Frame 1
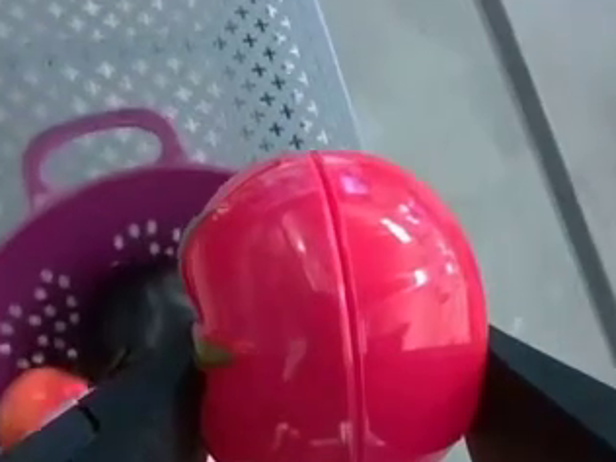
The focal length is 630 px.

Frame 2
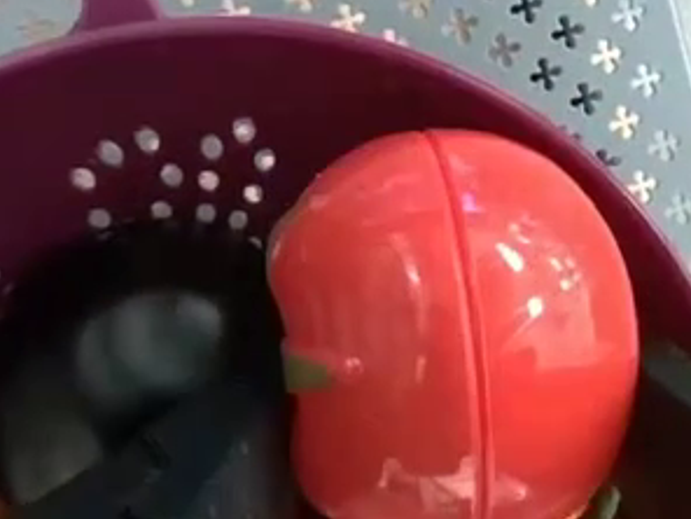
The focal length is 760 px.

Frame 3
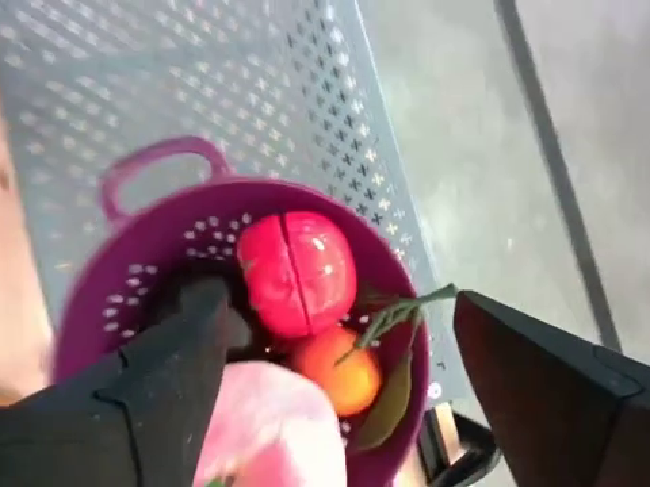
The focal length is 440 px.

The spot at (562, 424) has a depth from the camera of 7 cm.
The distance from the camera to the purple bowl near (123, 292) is 18 cm.
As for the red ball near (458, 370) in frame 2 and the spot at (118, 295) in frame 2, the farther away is the spot at (118, 295) in frame 2.
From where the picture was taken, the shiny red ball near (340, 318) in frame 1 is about 8 cm away.
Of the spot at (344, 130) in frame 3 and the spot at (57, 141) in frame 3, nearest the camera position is the spot at (57, 141) in frame 3.
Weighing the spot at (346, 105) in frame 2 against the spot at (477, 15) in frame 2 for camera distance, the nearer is the spot at (346, 105) in frame 2.
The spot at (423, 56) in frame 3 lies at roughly 146 cm from the camera.
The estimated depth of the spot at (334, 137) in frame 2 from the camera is 11 cm.
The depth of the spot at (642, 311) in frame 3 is 160 cm.
